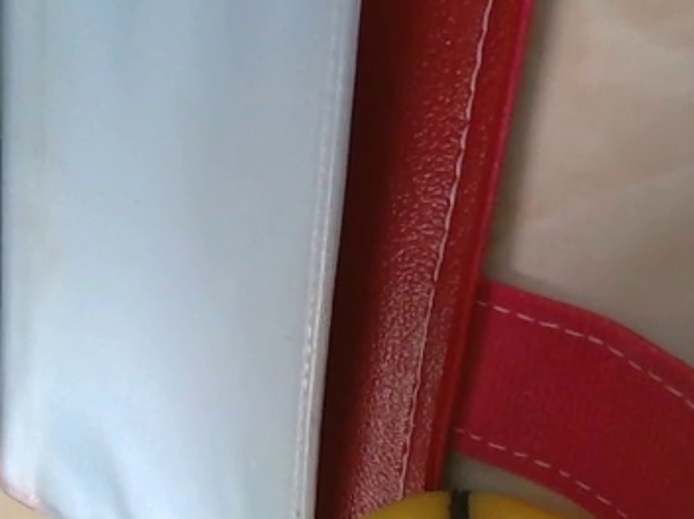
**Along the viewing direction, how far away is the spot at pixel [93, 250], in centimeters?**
10.6cm

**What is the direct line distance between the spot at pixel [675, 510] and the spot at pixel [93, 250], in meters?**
0.078m

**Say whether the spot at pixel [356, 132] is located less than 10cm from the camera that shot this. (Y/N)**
Y

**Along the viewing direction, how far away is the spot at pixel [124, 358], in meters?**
0.106m

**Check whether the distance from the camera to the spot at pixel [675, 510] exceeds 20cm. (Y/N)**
N

